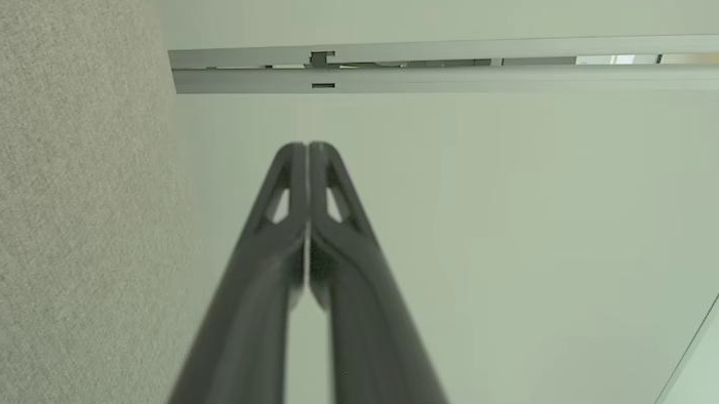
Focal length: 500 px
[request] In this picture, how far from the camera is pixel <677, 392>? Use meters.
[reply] 1.260 m
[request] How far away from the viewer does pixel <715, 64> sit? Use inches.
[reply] 29.7 in
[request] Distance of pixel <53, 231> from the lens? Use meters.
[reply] 0.238 m
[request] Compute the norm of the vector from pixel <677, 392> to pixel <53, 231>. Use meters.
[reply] 1.401 m
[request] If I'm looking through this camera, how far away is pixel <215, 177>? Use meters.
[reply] 0.832 m
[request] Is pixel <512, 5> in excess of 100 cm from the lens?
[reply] No
